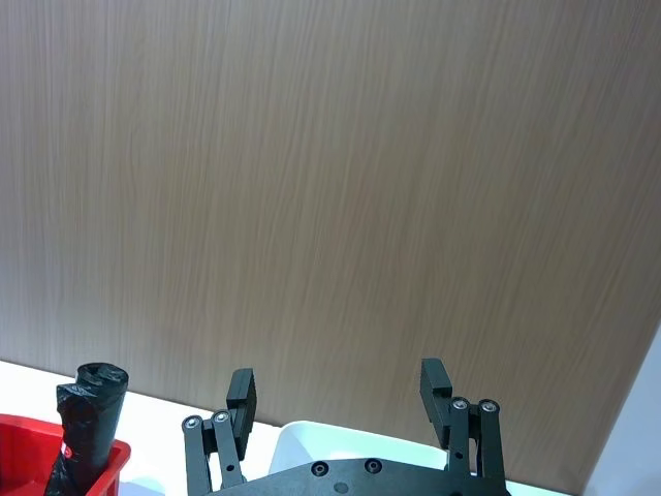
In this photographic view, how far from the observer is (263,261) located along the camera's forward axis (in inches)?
20.45

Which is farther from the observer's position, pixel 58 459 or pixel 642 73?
pixel 642 73

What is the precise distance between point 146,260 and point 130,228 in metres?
0.046

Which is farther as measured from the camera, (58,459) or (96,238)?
(96,238)

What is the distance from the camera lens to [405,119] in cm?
45.3

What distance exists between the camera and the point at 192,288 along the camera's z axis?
1.775 ft

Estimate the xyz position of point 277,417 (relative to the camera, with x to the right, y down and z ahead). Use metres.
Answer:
(-0.074, 0.241, 0.577)

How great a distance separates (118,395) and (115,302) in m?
0.227

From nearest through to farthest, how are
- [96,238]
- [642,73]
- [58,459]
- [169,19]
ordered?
[58,459]
[642,73]
[169,19]
[96,238]

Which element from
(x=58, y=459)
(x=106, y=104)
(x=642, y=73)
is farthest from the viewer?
(x=106, y=104)

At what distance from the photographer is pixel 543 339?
1.631ft

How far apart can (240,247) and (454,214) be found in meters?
0.266

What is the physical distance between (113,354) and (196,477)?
55.0 cm

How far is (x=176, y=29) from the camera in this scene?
45.9cm

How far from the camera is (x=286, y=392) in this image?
564 millimetres

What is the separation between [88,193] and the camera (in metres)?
0.524

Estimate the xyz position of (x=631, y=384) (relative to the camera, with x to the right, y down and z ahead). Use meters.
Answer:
(0.373, 0.168, 0.497)

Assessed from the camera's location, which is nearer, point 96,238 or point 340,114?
point 340,114

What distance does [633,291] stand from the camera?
1.535ft

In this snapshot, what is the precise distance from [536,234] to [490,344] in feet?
0.487

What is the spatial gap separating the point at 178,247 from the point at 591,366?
1.776 feet

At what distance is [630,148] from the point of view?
0.431 m

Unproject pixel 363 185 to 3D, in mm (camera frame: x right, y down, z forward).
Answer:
(40, -74, 479)
